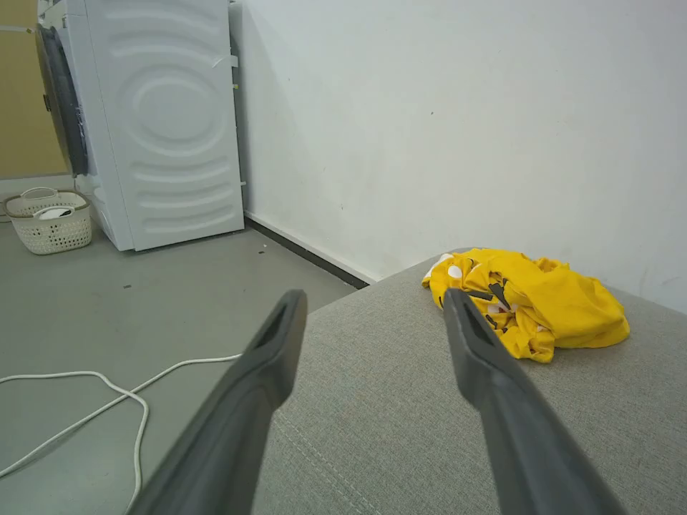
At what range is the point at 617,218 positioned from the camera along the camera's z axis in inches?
22.77

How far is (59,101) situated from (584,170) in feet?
4.734

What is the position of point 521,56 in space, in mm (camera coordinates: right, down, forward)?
(338, -386, 629)

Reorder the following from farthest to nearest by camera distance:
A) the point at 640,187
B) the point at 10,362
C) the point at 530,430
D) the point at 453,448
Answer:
the point at 10,362
the point at 640,187
the point at 453,448
the point at 530,430

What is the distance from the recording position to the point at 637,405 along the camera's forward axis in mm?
268

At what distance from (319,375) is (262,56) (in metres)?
1.263

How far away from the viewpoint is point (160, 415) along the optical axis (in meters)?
0.773

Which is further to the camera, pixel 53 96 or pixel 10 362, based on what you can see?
pixel 53 96

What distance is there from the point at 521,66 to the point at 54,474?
1123mm

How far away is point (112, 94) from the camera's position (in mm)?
1148

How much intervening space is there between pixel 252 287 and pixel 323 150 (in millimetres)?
518

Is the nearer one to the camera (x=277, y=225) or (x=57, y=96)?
(x=57, y=96)

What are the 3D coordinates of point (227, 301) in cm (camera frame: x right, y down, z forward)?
(-36.1, 13.8, 117.5)

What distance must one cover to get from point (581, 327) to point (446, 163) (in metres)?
0.601

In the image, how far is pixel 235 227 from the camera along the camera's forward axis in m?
1.604

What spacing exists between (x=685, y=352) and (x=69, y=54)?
60.73 inches

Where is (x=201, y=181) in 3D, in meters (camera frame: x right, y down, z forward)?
(-0.539, -0.293, 1.424)

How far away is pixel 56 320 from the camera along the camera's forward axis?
1.071m

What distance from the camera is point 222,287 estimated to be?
125.3 cm

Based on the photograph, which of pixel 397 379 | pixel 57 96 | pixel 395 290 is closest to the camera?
pixel 397 379

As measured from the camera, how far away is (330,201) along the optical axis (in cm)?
121.8

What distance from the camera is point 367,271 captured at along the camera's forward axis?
117.3cm

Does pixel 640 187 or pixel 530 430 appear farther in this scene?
pixel 640 187
